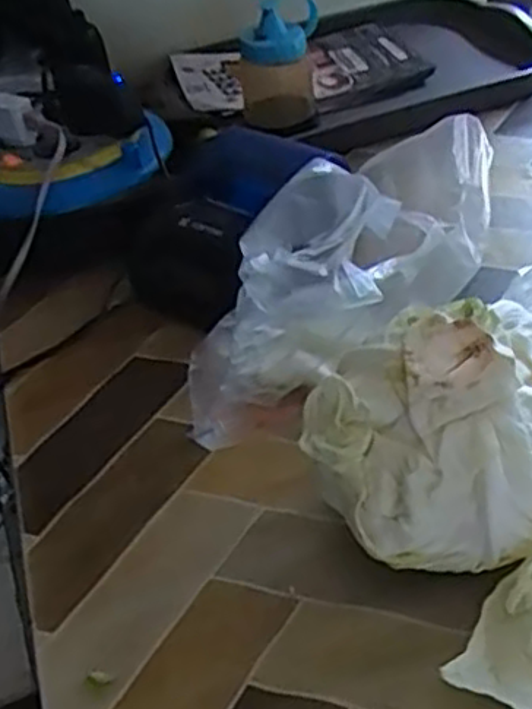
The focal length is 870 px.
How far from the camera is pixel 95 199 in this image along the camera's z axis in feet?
2.288

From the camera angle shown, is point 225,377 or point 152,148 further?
point 152,148

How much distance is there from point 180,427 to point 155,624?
14.1 cm

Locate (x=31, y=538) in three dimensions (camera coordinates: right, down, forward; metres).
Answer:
(-0.133, 0.106, 0.518)

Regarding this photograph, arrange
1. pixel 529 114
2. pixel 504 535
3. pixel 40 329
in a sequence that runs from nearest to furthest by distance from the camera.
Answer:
pixel 504 535 < pixel 40 329 < pixel 529 114

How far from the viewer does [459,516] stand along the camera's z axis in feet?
1.365

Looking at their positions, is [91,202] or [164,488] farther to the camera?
[91,202]

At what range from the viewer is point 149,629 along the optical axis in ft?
1.525

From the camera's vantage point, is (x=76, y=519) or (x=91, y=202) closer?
(x=76, y=519)

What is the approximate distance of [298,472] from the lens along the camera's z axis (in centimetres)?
53.0

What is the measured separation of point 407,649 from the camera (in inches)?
17.04

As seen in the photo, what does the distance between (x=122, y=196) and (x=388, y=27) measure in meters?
0.510

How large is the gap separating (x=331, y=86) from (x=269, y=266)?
0.530 m

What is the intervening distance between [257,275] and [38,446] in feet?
0.664

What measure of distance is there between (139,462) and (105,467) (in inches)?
0.81

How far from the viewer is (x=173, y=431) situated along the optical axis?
1.870 ft

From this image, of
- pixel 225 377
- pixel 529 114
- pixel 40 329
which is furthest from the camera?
pixel 529 114

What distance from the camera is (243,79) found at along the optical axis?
34.79 inches

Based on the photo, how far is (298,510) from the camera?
0.513 meters

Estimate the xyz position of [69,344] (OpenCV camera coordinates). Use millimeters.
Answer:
(-138, -7, 641)

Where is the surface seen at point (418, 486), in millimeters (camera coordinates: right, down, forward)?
(74, 64, 414)

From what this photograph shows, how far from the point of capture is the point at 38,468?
56.2cm

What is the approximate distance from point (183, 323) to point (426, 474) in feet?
0.912
